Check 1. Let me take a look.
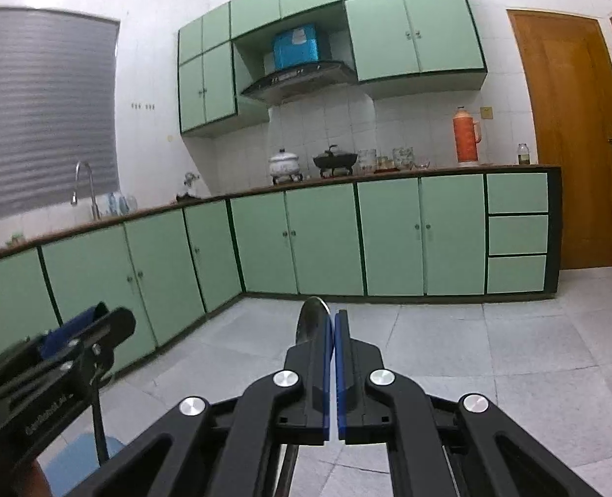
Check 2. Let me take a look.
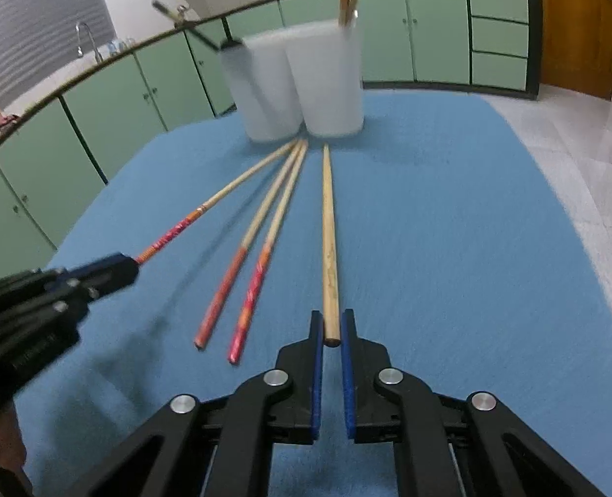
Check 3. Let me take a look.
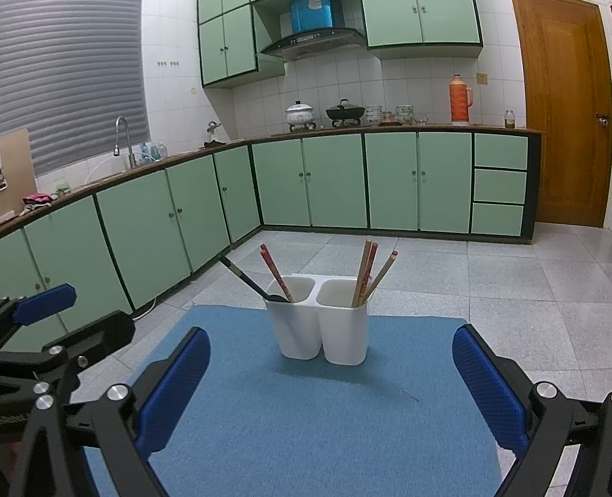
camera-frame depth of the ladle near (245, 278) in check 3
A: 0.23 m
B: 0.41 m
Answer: B
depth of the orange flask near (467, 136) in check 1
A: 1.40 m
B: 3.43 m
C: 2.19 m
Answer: A
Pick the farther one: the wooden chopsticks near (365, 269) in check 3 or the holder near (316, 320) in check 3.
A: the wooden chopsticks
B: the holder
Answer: B
